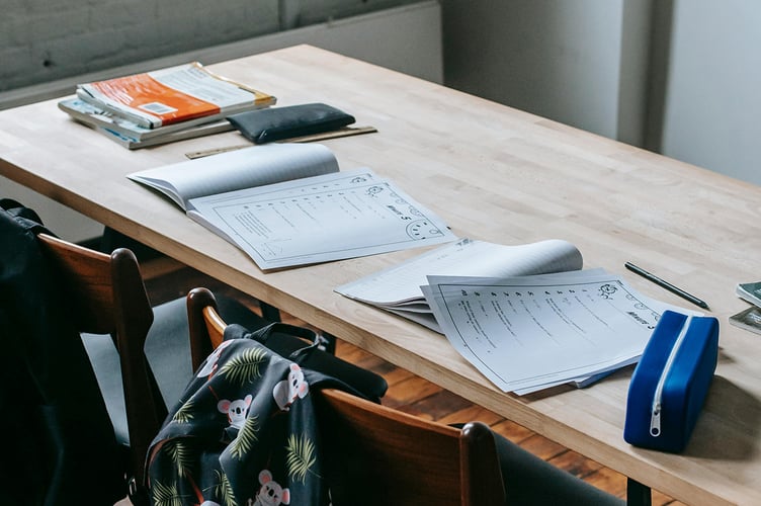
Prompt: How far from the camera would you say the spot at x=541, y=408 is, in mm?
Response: 1526mm

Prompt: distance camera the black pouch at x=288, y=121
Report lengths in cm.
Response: 218.4cm

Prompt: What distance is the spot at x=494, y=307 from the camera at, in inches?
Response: 65.2in

